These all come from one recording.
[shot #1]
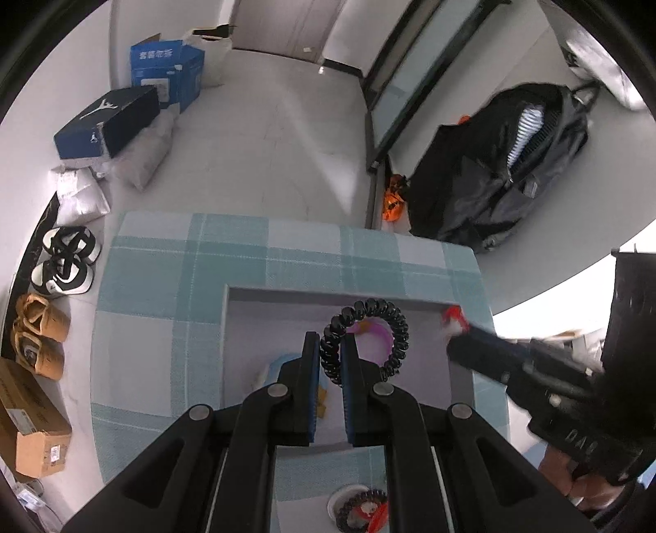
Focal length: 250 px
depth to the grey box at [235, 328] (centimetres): 18
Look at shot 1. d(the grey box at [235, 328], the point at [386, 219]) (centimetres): 73
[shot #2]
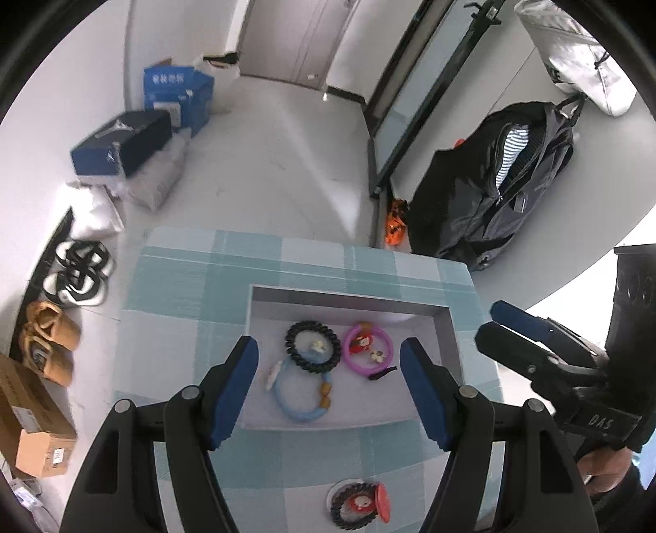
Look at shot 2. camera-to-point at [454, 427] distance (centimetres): 6
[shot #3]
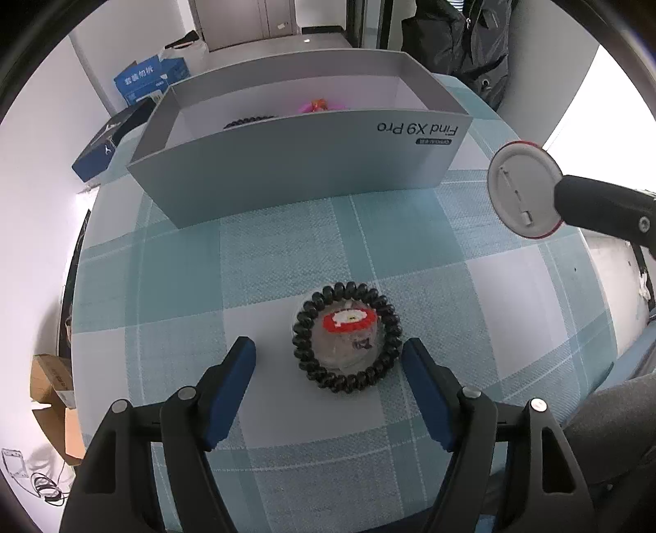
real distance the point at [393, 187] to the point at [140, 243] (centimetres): 18
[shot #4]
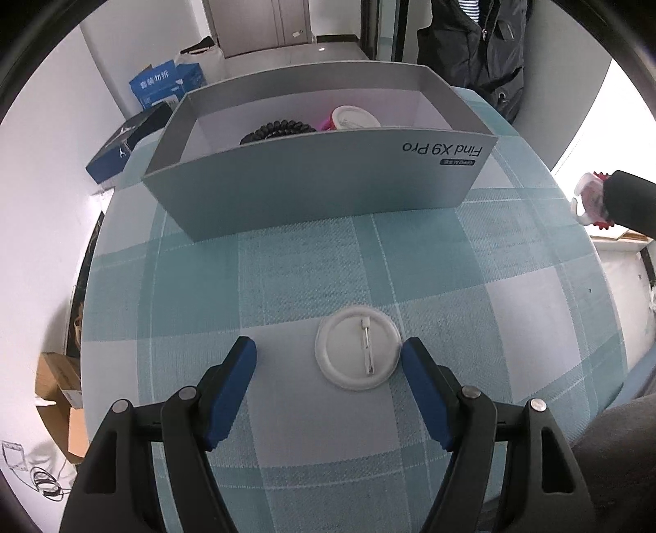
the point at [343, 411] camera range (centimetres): 11
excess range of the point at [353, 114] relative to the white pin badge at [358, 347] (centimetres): 3
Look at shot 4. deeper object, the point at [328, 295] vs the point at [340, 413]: point at [328, 295]
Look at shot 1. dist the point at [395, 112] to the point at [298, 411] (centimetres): 114
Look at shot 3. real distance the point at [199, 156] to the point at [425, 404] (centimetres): 14
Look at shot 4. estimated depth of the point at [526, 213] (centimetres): 15
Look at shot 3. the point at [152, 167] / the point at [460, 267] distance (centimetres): 18
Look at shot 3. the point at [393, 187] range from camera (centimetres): 15
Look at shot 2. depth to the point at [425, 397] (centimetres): 8
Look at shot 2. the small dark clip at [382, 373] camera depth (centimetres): 22
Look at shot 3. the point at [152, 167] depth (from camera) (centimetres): 9
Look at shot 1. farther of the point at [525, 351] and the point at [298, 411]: point at [525, 351]
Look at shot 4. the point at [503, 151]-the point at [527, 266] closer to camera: point at [527, 266]
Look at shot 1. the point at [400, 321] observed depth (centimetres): 12
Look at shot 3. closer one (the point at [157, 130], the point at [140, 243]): point at [157, 130]
